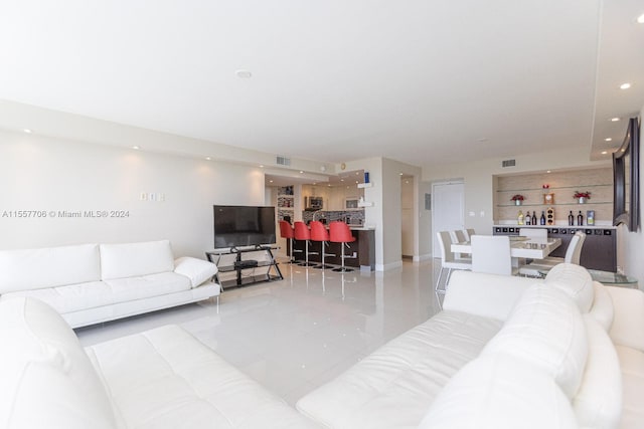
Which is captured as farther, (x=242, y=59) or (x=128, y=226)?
(x=128, y=226)

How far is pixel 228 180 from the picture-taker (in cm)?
568

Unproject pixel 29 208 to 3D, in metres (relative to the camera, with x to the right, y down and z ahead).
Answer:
(-3.62, -0.07, 3.72)

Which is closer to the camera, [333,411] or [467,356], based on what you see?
[333,411]

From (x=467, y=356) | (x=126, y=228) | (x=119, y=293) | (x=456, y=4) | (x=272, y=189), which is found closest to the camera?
(x=467, y=356)

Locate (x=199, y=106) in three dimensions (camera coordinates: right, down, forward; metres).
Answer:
(-1.43, -1.26, 3.51)

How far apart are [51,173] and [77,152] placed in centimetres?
41

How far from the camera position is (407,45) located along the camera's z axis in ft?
7.55

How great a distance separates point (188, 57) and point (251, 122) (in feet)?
5.21

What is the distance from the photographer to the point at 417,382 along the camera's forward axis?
1333 mm

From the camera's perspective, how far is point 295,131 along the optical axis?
4.46m

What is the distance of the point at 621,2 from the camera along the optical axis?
155 centimetres

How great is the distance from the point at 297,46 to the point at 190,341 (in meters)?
2.19

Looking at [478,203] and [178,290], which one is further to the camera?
[478,203]

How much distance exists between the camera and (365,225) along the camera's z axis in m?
6.67

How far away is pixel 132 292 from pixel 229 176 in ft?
9.44

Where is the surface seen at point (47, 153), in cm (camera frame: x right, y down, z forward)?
(-352, -79, 386)

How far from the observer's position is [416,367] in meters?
1.47

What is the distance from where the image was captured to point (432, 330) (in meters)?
1.93

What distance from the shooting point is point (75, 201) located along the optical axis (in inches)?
159

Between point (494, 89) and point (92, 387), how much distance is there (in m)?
3.76

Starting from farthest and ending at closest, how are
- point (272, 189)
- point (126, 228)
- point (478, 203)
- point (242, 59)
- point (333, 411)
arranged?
point (272, 189)
point (478, 203)
point (126, 228)
point (242, 59)
point (333, 411)

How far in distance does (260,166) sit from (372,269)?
10.4ft
